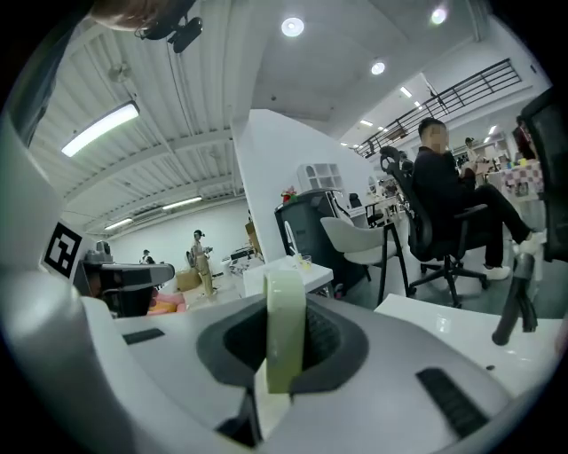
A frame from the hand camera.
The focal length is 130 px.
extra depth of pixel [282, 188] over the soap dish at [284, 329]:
250 cm.
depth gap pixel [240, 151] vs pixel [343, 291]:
33 cm.
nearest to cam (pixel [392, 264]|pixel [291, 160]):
Pixel [392, 264].
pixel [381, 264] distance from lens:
75 cm.
